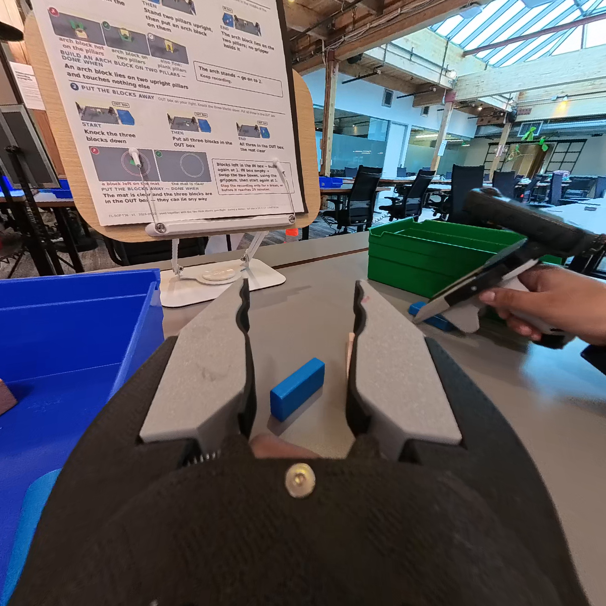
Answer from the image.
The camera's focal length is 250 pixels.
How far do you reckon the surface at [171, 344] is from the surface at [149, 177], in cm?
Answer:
Around 31.7 cm, point to point.
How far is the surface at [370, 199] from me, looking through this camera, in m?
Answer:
That's 3.271 m.
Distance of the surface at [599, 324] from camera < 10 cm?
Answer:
No
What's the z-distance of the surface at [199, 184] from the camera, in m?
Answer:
0.344 m from the camera.
